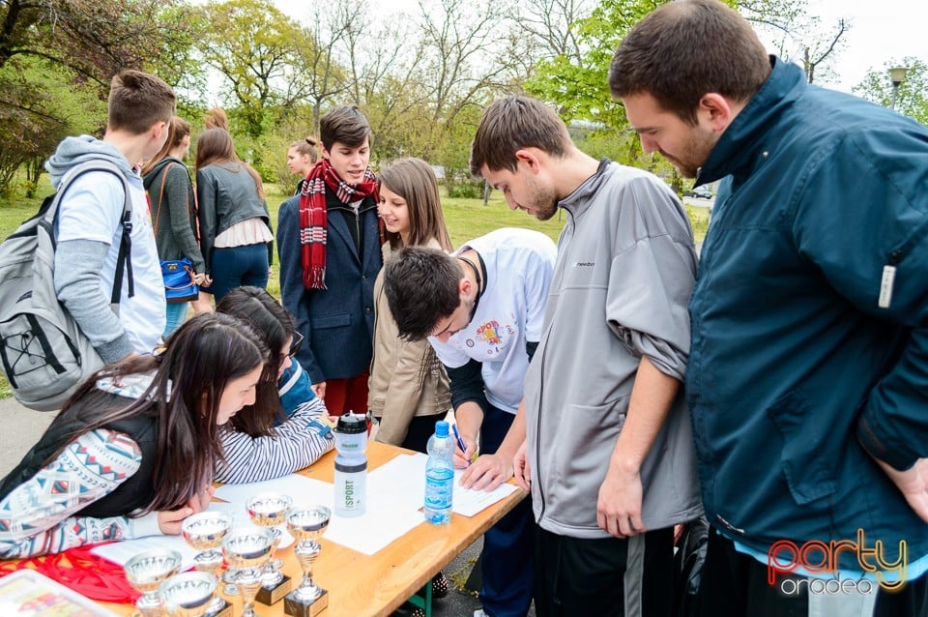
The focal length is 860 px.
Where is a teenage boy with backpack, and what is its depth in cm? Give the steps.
Position in the image: (106, 226)
Edge pixels: (103, 360), (124, 73)
Size in pixels = √((124 − 103)² + (360 − 73)²) = 288 px
Physical size ≈ 84.1 cm
Depth = focal length × physical size ÷ size in pixels = 860 × 84.1 ÷ 288 = 251.1 cm
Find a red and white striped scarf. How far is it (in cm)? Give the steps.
Position in the image: (319, 216)
Edge pixels: (303, 283), (337, 174)
Size in pixels = √((337 − 303)² + (283 − 174)²) = 114 px
Physical size ≈ 40.7 cm
Depth = focal length × physical size ÷ size in pixels = 860 × 40.7 ÷ 114 = 307.0 cm
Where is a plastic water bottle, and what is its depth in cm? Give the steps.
Position in the image: (439, 476)
Edge pixels: (437, 524), (442, 420)
Size in pixels = √((442 − 437)² + (524 − 420)²) = 104 px
Physical size ≈ 24.5 cm
Depth = focal length × physical size ÷ size in pixels = 860 × 24.5 ÷ 104 = 202.6 cm
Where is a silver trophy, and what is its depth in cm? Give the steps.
Position in the image: (271, 520)
Edge pixels: (269, 493), (274, 602)
Size in pixels = √((274 − 269)² + (602 − 493)²) = 109 px
Physical size ≈ 22.4 cm
Depth = focal length × physical size ÷ size in pixels = 860 × 22.4 ÷ 109 = 176.7 cm
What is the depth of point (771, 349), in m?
1.558
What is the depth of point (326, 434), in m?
2.384
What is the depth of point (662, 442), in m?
1.813
